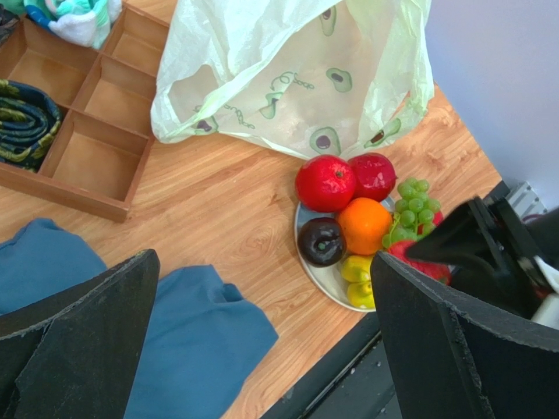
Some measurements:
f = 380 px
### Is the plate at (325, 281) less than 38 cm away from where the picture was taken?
no

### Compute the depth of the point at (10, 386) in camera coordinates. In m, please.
approximately 0.061 m

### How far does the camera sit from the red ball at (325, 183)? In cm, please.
approximately 48.0 cm

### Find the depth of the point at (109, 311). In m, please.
approximately 0.100 m

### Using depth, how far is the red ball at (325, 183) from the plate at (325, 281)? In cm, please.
approximately 13.1 cm

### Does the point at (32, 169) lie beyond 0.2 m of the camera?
yes

